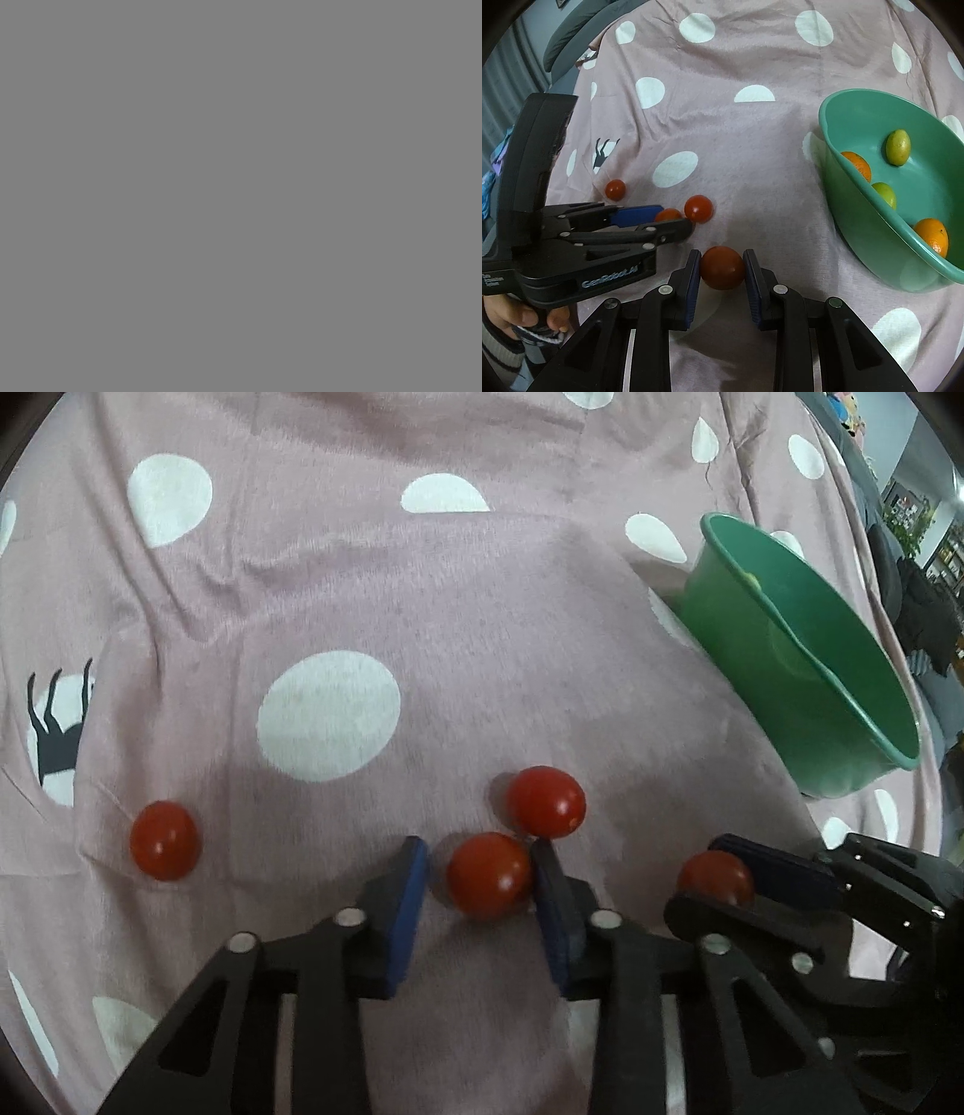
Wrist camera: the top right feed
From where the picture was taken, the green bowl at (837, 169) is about 0.088 m away.
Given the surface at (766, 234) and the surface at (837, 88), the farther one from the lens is the surface at (837, 88).
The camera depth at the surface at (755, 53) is 0.225 m.
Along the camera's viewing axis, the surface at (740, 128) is 0.243 m out.
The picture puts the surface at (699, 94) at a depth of 0.280 m.
